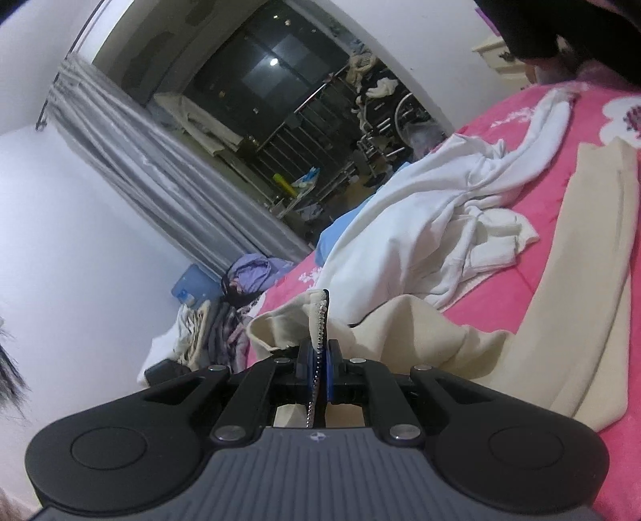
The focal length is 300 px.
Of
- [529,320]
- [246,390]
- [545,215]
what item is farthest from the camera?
[545,215]

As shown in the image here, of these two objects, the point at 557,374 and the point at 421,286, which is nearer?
the point at 557,374

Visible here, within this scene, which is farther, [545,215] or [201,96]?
[201,96]

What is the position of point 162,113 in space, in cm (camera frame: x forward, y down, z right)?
(210.1, -145.0, -139.3)

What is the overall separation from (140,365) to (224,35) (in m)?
3.205

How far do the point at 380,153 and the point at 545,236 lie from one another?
6.421ft

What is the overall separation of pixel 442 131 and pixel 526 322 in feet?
5.687

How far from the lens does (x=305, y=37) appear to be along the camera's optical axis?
2.406 m

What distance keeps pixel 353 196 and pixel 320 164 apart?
711 millimetres

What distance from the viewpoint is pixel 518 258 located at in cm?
28.1

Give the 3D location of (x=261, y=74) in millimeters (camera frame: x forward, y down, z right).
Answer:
(2629, -2170, -622)

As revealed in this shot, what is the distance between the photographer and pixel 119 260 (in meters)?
1.513

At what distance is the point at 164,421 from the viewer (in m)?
0.055

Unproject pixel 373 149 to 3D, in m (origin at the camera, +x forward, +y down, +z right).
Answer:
(2.001, -0.921, 0.390)

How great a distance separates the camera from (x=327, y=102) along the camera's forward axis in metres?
2.727

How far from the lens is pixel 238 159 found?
9.014ft

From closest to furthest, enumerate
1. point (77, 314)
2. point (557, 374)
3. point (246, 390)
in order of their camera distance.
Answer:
point (246, 390), point (557, 374), point (77, 314)

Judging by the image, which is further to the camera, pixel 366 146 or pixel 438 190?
pixel 366 146

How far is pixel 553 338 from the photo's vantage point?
16.1 centimetres

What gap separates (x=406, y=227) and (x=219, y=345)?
0.499 metres

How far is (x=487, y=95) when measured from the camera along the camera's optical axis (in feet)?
3.865

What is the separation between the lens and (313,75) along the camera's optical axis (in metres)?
2.627

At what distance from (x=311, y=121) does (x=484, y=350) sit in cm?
313.8
